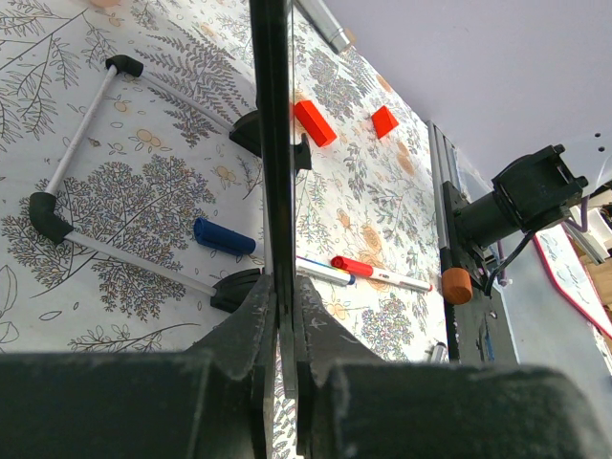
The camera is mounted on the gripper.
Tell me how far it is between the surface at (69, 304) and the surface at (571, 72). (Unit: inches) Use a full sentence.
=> The direct distance between the surface at (69, 304) and the surface at (571, 72) works out to 33.6 inches.
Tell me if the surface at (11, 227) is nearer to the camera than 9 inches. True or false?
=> true
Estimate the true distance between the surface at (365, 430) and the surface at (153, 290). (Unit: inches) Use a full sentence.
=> The Euclidean distance from the surface at (365, 430) to the surface at (153, 290) measures 7.9 inches.
